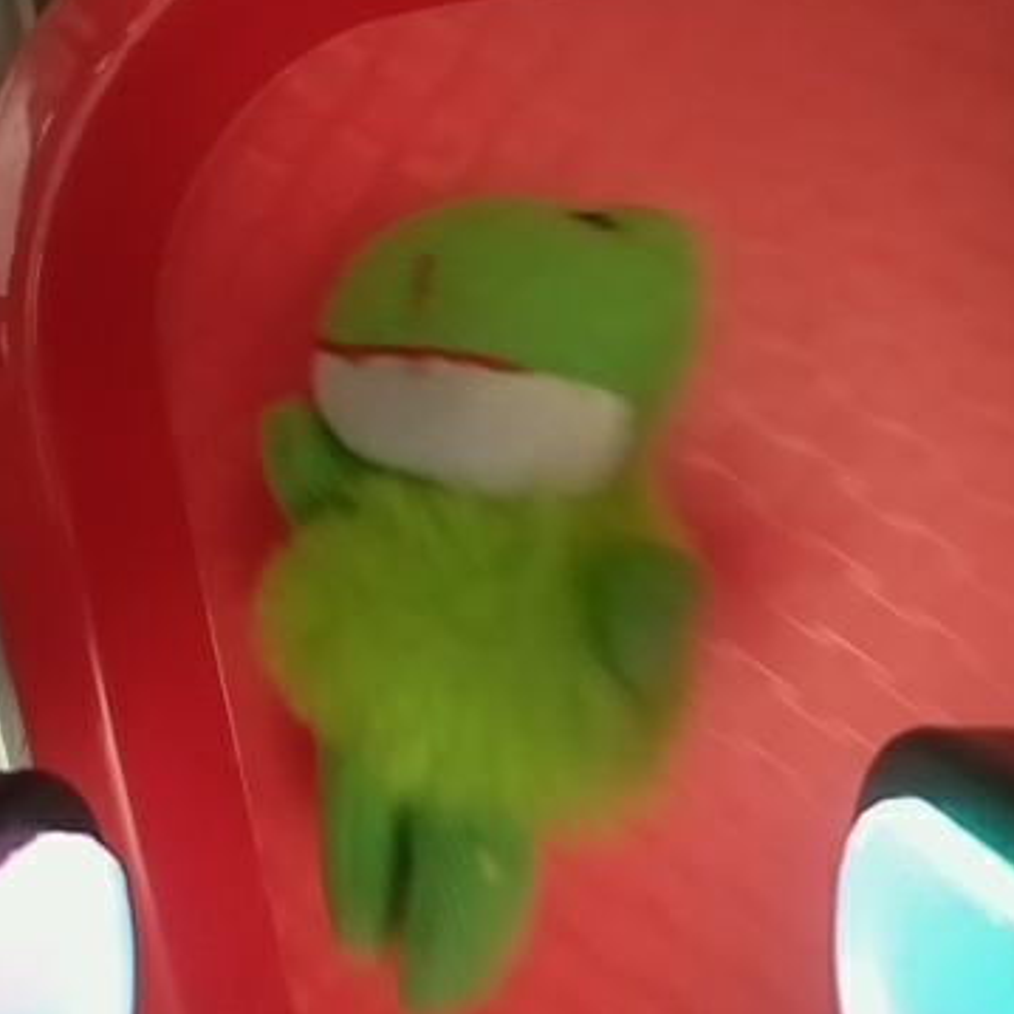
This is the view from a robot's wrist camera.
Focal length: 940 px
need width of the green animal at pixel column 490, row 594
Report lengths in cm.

Looks like 4.1 cm.

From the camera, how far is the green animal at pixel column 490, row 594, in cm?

8.2 cm, roughly.

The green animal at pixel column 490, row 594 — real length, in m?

It's 0.076 m long.

